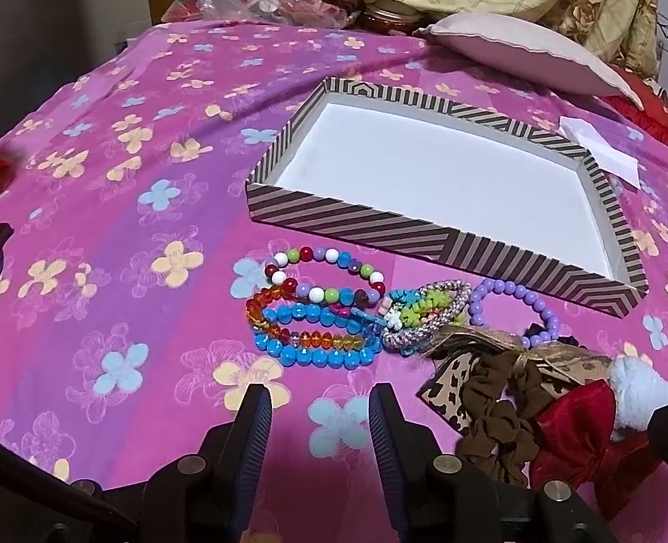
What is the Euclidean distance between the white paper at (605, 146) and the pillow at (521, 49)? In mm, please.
210 millimeters
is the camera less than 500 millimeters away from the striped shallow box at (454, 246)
yes
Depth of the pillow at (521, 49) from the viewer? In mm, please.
478 millimeters
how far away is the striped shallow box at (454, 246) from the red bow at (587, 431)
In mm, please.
150 millimeters
